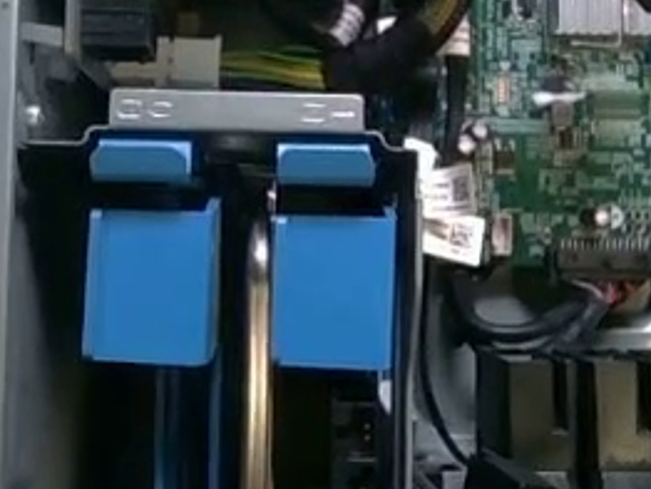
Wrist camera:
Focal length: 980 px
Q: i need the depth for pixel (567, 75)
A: 12.3 inches.
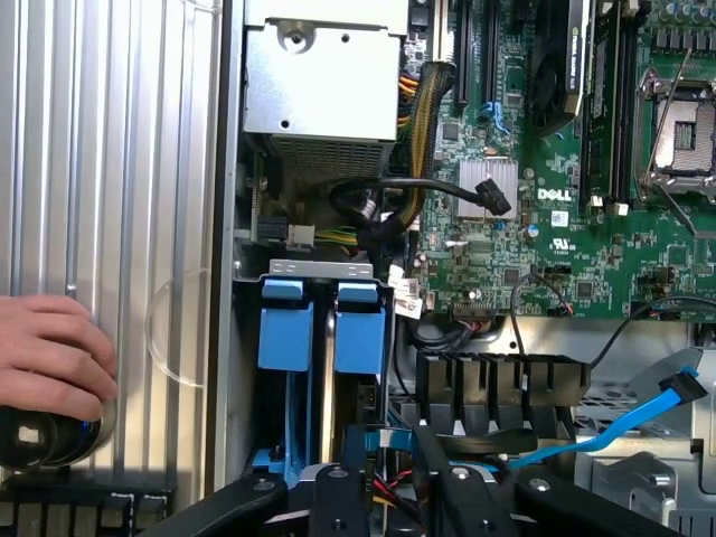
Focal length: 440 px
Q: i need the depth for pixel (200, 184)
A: 13.7 inches.
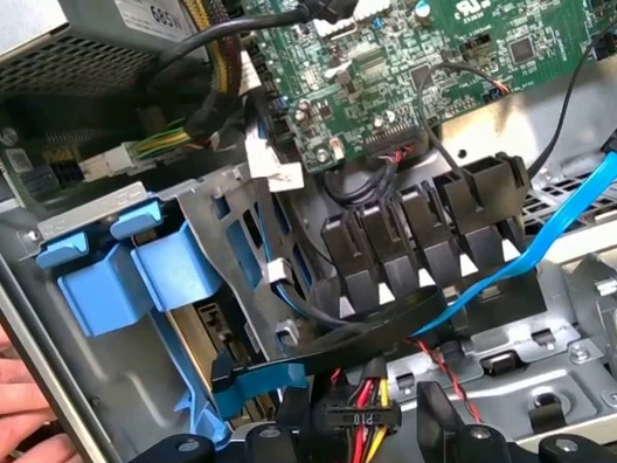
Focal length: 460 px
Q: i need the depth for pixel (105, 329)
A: 7.0 inches.
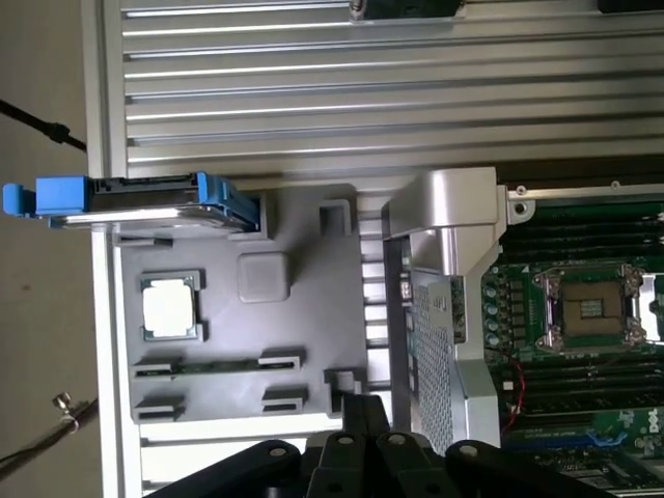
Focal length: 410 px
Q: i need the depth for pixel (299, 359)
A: 13.7 inches.
